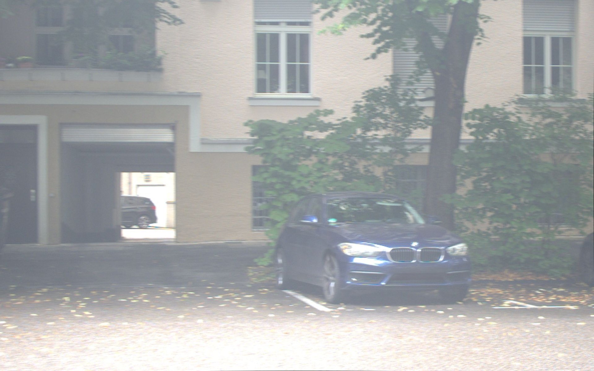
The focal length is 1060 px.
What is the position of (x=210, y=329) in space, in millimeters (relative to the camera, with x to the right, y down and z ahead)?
(-827, 1442, 10413)

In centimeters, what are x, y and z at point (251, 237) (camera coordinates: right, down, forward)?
(-94, 121, 2321)

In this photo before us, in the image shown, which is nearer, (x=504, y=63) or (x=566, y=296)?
(x=566, y=296)

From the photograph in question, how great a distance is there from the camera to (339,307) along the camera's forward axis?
41.9 ft

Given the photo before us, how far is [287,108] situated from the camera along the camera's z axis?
23378mm

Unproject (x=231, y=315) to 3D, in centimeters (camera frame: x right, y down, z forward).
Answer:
(-70, 147, 1174)

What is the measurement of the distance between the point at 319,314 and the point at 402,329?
4.84 ft

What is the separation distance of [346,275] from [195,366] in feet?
15.1

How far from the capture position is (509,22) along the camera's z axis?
24.0 metres

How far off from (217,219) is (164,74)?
334 centimetres

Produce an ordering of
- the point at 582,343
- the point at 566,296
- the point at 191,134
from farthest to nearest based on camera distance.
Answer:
the point at 191,134 → the point at 566,296 → the point at 582,343

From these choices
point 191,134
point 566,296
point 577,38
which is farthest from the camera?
point 577,38

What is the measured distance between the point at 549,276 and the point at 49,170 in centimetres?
1093

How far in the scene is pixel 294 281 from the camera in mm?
15410

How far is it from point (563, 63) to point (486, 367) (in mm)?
20352

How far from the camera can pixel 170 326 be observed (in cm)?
1079

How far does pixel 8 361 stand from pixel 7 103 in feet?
48.5

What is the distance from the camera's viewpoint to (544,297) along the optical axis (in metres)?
14.3

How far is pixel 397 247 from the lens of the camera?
1252cm

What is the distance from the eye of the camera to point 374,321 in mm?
11108

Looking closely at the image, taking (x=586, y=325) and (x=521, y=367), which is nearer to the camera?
(x=521, y=367)

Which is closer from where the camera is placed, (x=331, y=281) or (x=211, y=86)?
(x=331, y=281)

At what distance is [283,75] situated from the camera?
2656cm
